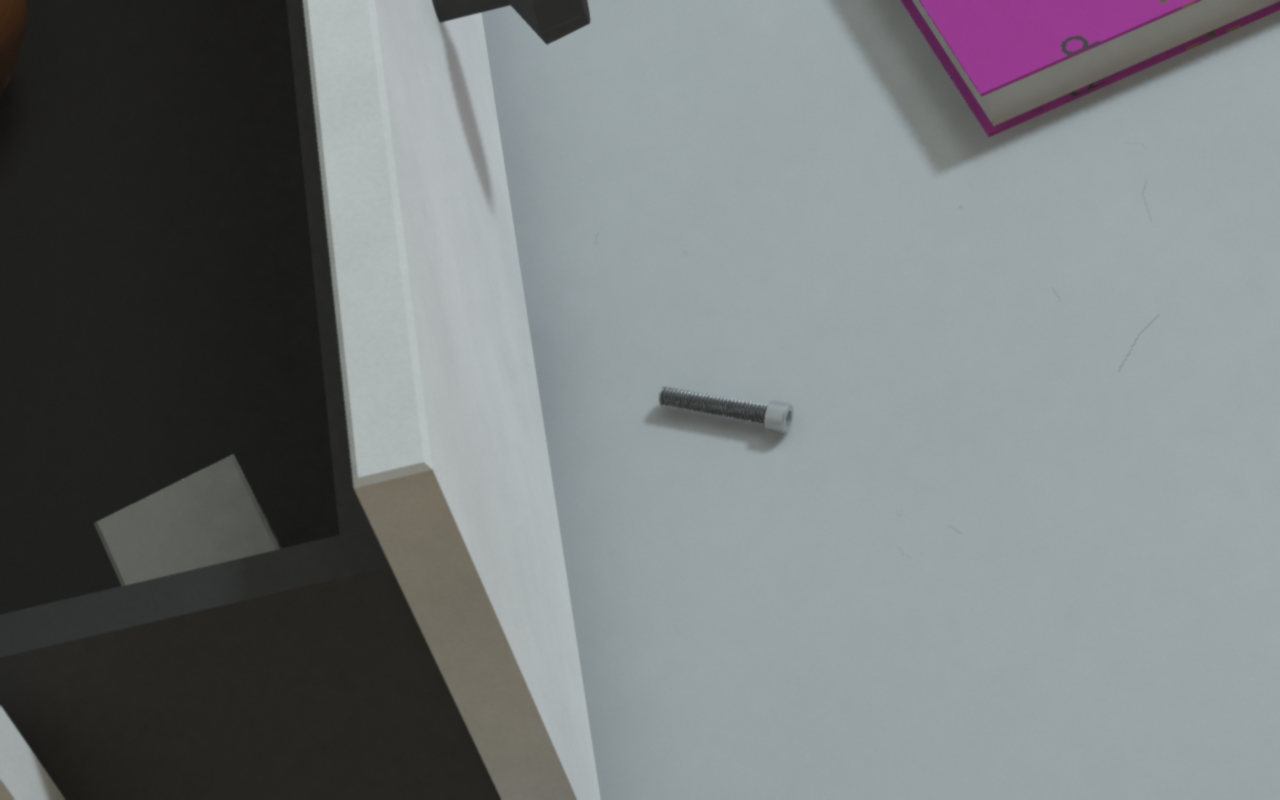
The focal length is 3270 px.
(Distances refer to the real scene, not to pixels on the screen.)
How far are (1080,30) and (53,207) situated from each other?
0.727 ft

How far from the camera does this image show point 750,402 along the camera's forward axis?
650 mm

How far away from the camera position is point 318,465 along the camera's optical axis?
64.7 centimetres

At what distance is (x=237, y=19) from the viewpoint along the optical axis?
72.6 cm

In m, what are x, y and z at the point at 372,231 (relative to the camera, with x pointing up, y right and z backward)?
(0.026, -0.041, -0.508)

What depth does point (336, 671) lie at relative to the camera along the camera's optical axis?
0.52m

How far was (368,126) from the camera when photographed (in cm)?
52.1

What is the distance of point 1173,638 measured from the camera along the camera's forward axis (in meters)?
0.60

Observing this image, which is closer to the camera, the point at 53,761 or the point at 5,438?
the point at 53,761

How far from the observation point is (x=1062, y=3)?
68.3cm

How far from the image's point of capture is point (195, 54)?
2.371 ft

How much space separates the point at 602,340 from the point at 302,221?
69 mm

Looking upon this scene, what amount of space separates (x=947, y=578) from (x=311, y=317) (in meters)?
0.14

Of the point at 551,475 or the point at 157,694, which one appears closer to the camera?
the point at 157,694

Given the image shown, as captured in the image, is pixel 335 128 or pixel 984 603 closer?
pixel 335 128

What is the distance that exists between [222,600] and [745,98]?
0.24 meters

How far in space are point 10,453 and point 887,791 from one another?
0.20m

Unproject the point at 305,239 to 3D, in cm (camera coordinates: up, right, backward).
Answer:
(3.4, -7.0, -68.4)

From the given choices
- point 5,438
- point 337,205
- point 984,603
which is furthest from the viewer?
point 5,438

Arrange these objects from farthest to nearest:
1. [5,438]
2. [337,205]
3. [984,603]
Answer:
[5,438], [984,603], [337,205]

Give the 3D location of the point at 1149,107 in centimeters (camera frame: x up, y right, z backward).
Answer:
(6.1, 10.6, -68.0)

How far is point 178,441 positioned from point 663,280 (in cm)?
10.5

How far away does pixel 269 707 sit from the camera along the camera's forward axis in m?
0.53
